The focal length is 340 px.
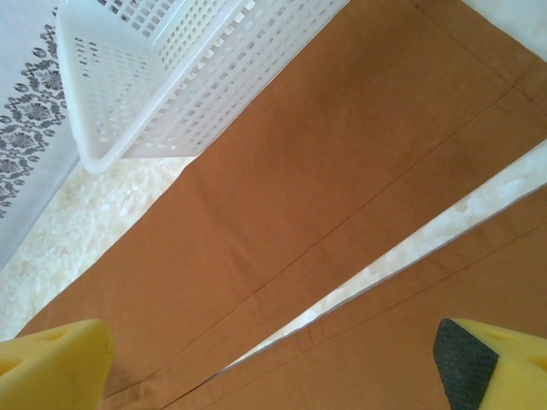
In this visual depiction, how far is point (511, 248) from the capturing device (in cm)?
18.9

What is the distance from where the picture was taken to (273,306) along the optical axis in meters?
0.277

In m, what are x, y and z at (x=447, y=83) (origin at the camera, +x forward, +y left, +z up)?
(0.222, -0.116, 0.084)

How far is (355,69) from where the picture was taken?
0.264 metres

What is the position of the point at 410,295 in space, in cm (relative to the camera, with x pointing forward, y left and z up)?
(21.6, -8.9, -5.7)

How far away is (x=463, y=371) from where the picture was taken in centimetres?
8.2

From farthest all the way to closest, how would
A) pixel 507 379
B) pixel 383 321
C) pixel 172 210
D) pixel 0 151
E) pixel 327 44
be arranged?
pixel 0 151, pixel 172 210, pixel 327 44, pixel 383 321, pixel 507 379

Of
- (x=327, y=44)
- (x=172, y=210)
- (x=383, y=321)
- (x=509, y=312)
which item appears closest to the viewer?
(x=509, y=312)

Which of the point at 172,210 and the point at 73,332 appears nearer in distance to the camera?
the point at 73,332

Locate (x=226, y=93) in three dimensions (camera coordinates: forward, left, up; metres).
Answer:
(0.288, 0.040, 0.099)

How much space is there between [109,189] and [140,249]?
0.120 m

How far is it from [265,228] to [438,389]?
168 mm

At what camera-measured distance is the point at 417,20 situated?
24.0 cm

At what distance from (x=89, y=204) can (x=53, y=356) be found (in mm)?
479

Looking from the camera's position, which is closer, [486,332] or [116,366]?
[486,332]

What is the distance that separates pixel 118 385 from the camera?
381 mm

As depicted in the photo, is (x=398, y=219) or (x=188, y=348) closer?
(x=398, y=219)

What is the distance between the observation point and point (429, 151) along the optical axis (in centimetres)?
22.3

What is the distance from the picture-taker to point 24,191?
57.8 centimetres

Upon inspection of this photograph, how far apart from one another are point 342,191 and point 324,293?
0.255ft

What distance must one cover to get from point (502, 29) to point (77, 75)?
1.195 ft

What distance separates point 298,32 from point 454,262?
21.0 centimetres

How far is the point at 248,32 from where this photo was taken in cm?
23.6
